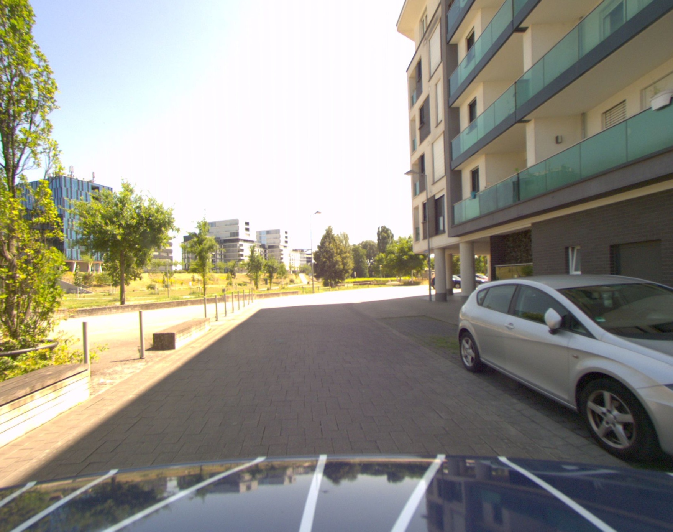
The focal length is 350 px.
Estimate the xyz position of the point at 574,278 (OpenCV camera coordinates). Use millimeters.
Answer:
(6487, 358, 9810)

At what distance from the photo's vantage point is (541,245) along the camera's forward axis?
35.9 feet

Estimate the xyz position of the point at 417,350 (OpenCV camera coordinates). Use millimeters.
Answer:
(1770, 1877, 7709)

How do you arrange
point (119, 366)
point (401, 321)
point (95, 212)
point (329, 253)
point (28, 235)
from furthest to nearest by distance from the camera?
point (329, 253), point (95, 212), point (401, 321), point (119, 366), point (28, 235)

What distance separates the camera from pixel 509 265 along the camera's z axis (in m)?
13.6

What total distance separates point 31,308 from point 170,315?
1076 cm

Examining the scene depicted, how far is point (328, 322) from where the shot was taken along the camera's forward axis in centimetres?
1248

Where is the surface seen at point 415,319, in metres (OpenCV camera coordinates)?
(2.81, 1.95, 12.64)

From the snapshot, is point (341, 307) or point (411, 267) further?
point (411, 267)

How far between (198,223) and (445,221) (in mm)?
22182

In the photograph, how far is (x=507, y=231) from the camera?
1267 cm

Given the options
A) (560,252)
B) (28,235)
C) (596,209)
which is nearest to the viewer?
(28,235)

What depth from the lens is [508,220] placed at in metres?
11.7

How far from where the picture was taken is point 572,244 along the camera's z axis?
9715mm

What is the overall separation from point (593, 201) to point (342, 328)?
7.33 metres

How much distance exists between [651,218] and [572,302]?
572 centimetres

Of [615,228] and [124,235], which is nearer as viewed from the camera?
[615,228]

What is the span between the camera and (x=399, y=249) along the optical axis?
48.9 m

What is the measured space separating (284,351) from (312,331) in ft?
8.77

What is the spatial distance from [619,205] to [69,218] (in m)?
23.0

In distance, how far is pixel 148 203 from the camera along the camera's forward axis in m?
18.3

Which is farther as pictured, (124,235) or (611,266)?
(124,235)

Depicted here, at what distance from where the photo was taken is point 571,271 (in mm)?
9875
